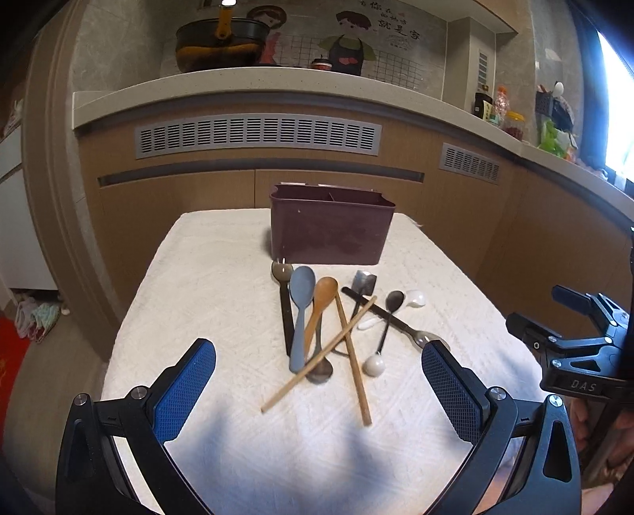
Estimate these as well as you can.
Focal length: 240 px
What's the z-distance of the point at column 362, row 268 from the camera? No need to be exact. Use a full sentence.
The point at column 362, row 268 lies at roughly 392 mm from the camera.
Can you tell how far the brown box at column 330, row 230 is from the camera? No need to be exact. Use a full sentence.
From the viewpoint of this photo, the brown box at column 330, row 230 is 353 mm away.
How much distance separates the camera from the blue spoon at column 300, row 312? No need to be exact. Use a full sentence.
From the lens, the blue spoon at column 300, row 312 is about 286 mm away.
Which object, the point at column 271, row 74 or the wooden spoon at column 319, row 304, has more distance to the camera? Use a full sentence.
Between the point at column 271, row 74 and the wooden spoon at column 319, row 304, the one lying at greater depth is the point at column 271, row 74.
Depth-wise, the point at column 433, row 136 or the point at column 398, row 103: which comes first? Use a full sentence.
The point at column 433, row 136 and the point at column 398, row 103 differ in depth, and the closer of them is the point at column 398, row 103.
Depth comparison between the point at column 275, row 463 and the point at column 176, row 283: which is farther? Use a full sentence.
Between the point at column 275, row 463 and the point at column 176, row 283, the object deeper in the scene is the point at column 176, row 283.
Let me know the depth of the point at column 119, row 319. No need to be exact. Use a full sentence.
Relative to the camera, the point at column 119, row 319 sits at a depth of 607 mm.
